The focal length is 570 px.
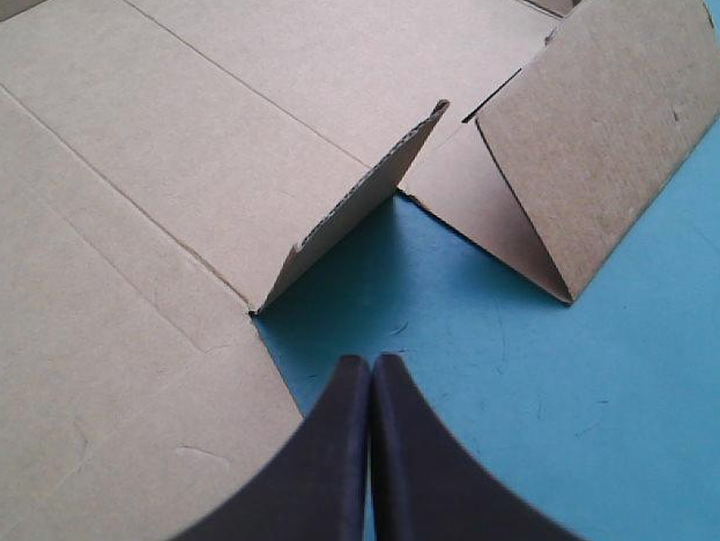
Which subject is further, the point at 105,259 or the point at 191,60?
the point at 191,60

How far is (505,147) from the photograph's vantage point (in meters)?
0.234

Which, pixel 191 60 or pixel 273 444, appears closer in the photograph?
pixel 273 444

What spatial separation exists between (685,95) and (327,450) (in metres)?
0.298

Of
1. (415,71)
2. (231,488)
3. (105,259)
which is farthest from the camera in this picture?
(415,71)

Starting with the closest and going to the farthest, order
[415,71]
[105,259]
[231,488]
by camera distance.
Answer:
[231,488] → [105,259] → [415,71]

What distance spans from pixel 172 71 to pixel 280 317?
17.9 cm

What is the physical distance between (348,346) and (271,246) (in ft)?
0.212

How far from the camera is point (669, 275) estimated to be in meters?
0.270

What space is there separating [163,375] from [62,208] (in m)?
0.111

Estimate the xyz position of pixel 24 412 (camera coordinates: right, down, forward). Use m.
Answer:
(-0.138, 0.058, 0.241)

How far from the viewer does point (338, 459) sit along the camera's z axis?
0.081m

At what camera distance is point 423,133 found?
8.88 inches

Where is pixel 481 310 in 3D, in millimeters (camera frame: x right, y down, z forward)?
(55, 18, 261)

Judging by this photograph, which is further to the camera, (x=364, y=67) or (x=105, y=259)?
(x=364, y=67)

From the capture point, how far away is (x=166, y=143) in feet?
1.026

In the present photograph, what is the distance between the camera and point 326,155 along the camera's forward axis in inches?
12.10

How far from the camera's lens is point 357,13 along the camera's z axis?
0.362 m

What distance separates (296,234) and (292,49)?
13.5cm

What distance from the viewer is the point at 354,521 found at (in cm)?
6.6

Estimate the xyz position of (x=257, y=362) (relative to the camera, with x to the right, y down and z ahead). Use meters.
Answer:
(-0.045, 0.040, 0.250)

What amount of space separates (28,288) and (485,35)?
11.47 inches

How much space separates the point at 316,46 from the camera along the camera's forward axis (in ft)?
1.141
